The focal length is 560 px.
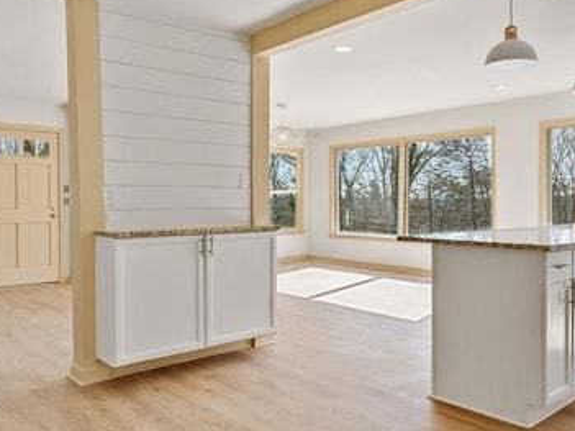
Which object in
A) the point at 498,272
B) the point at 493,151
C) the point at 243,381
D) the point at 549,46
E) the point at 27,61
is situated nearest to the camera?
the point at 498,272

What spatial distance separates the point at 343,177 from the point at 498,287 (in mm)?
6990

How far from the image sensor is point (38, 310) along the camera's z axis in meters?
6.15

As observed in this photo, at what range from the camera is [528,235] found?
3324mm

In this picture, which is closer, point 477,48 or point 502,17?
point 502,17

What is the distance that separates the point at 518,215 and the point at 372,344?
12.1 feet

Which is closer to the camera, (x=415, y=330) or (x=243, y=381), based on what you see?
(x=243, y=381)

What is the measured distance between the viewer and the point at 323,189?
9.99 meters

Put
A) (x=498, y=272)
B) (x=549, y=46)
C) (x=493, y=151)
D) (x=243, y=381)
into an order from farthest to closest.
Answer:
(x=493, y=151), (x=549, y=46), (x=243, y=381), (x=498, y=272)

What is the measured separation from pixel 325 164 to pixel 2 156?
16.0ft

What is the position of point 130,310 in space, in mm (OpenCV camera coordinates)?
(-951, 575, 3682)

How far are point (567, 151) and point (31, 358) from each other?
5976 mm

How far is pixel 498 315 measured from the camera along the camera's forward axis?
285 centimetres

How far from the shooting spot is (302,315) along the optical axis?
5.57 meters

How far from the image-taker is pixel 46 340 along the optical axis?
493 cm

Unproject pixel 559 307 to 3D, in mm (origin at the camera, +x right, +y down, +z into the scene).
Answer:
(1388, 470, 2771)

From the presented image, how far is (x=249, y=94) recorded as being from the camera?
4.56 m

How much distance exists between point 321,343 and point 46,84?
14.8ft

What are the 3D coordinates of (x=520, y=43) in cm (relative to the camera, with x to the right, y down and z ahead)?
(136, -101, 309)

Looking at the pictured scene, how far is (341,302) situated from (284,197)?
4.26m

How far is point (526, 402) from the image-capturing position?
275 cm

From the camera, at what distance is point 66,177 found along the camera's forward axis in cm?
806

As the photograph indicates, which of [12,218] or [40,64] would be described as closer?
[40,64]
